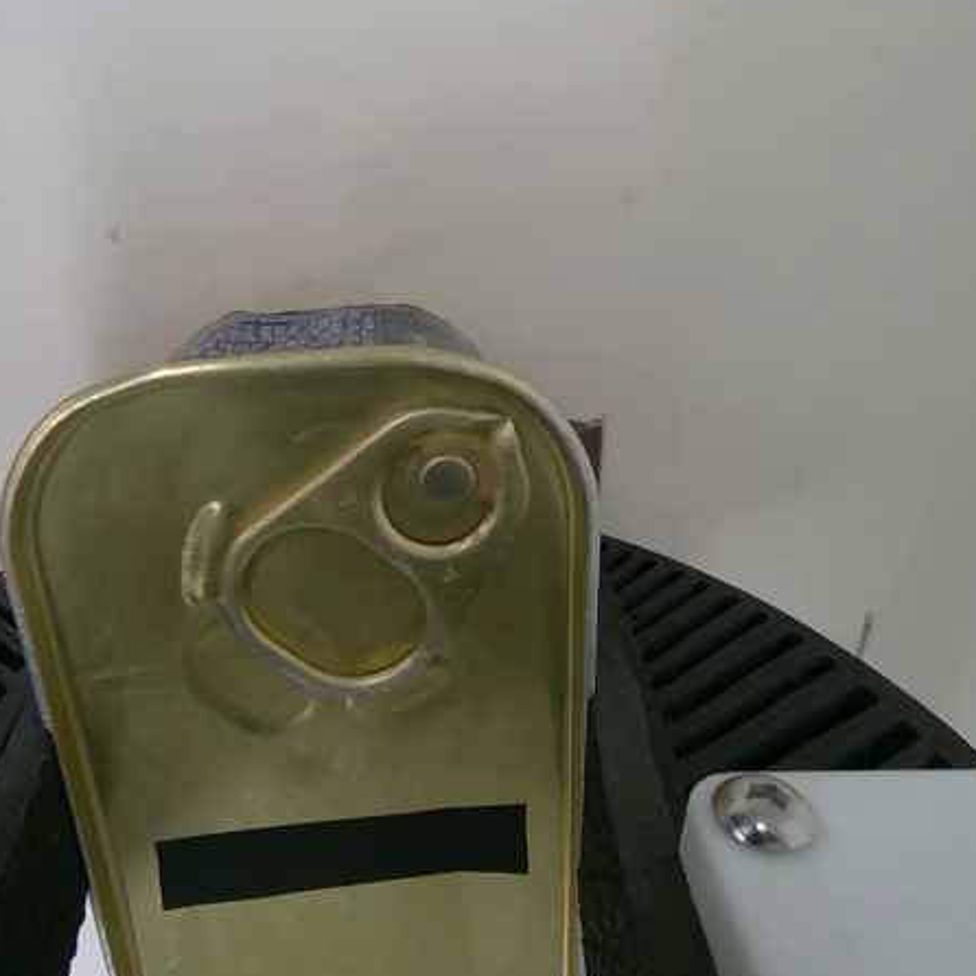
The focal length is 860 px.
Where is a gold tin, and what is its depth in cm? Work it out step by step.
Location: (366, 742)
Opposite edges: (36, 686), (587, 686)
Span in pixels = 587 - 36 = 551 px
True span ≈ 5.3 cm
Depth = focal length * true span / span in pixels = 860 * 5.3 / 551 = 8.3 cm
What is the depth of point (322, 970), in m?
0.09
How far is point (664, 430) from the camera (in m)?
0.14
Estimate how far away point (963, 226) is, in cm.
13.7
